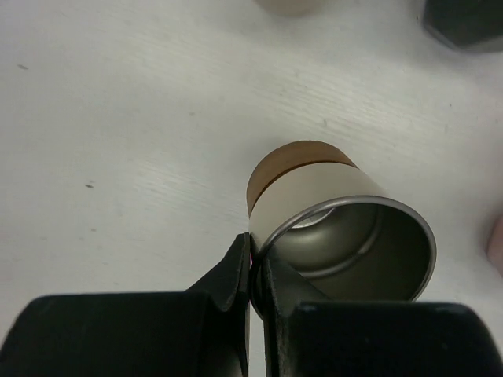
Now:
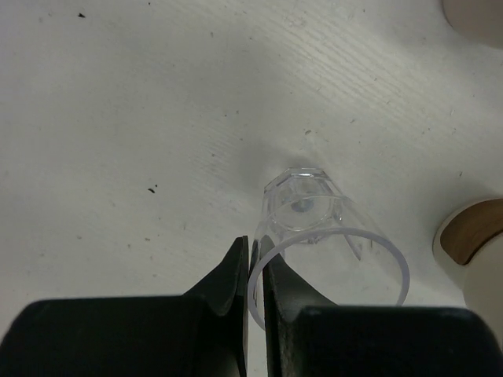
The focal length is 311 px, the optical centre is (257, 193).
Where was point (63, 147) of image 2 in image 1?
[35, 165]
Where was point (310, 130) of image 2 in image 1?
[201, 116]
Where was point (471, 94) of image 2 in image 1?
[312, 61]
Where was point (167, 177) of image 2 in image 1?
[108, 174]
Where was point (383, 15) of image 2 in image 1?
[227, 23]
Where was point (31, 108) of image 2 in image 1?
[13, 141]
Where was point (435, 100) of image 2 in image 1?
[286, 72]
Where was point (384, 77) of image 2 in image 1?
[242, 64]
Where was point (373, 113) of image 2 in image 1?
[243, 92]
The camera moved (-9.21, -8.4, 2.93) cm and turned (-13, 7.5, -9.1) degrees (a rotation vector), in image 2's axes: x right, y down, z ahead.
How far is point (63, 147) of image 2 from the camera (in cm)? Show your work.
Same point in image 1: (35, 165)
Lens distortion: small
Corrected for the turn = (35, 165) rotated by (13, -7.5, 9.1) degrees = (-36, 37)
Parallax in y = 37 - 147 = -110 px
Pixels from centre = 37 - 193 = -156 px
Depth = (focal length · move down - pixels from centre · move ahead) / parallax = (311 · (-8.4) - (-156) · 2.93) / (-110) = (-2612.4 - (-457.08)) / (-110) = -2155.32 / (-110) = 19.6 cm
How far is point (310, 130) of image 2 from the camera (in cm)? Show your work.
Same point in image 1: (201, 116)
Lens distortion: small
Corrected for the turn = (201, 116) rotated by (13, -7.5, 9.1) degrees = (171, 19)
Parallax in x = 171 - 310 = -139 px
Pixels from centre = 171 - 257 = -86 px
Depth = (focal length · move right - pixels from centre · move ahead) / parallax = (311 · (-9.21) - (-86) · 2.93) / (-139) = (-2864.31 - (-251.98)) / (-139) = -2612.33 / (-139) = 18.8 cm
